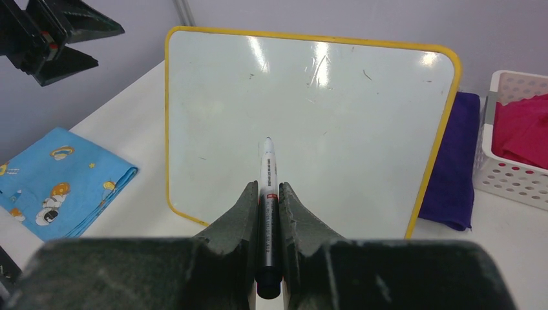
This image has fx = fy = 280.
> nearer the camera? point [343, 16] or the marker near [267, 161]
The marker near [267, 161] is closest.
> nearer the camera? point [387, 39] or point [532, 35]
Point [532, 35] is closest.
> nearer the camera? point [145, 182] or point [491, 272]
Point [491, 272] is closest.
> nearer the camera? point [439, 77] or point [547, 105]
Point [439, 77] is closest.
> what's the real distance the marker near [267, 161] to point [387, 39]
I'd say 53.7cm.
